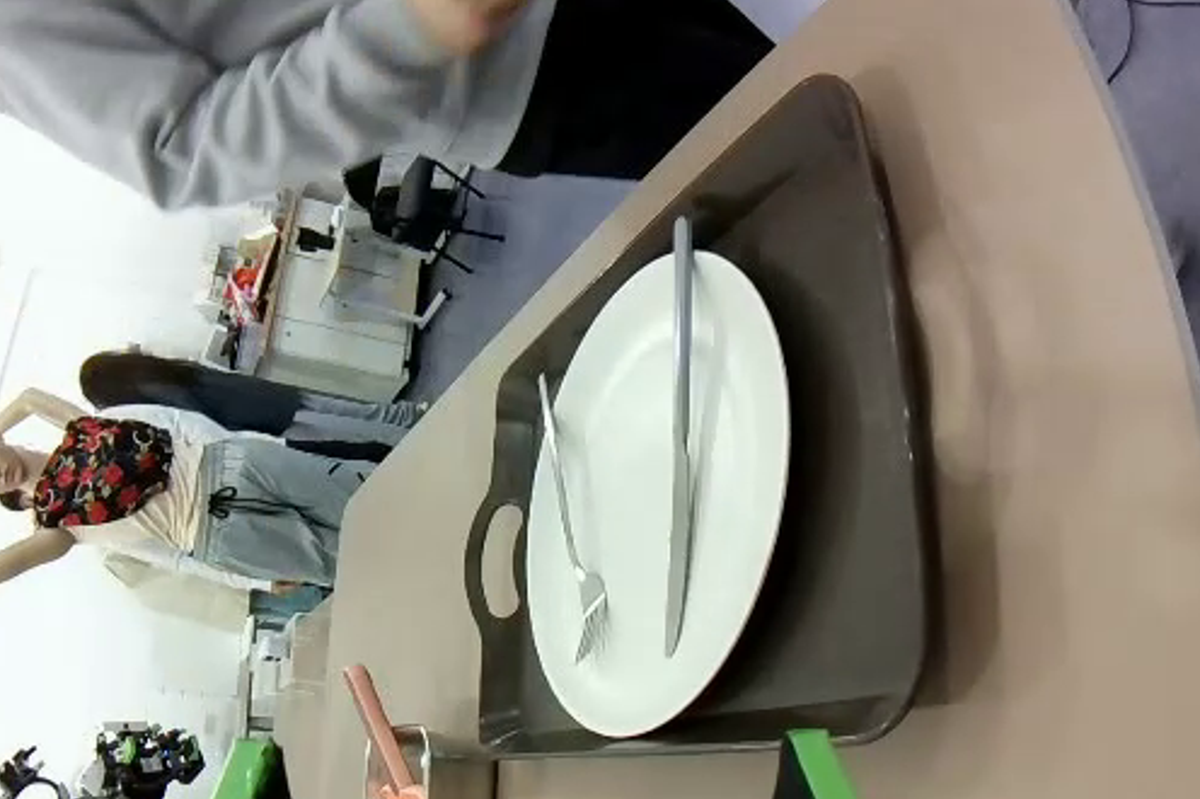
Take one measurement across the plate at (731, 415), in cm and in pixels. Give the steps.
Real size ≈ 26.1 cm
Opposite edges: (637, 734), (682, 218)
Size in pixels = √((682 - 637)² + (734 - 218)²) = 518 px
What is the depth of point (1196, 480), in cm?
20.4
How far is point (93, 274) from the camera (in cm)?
479.0
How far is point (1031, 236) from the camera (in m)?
0.270
